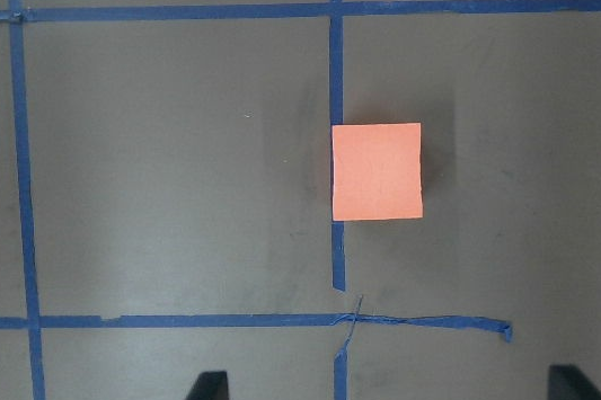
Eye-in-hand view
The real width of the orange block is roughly 6 centimetres.
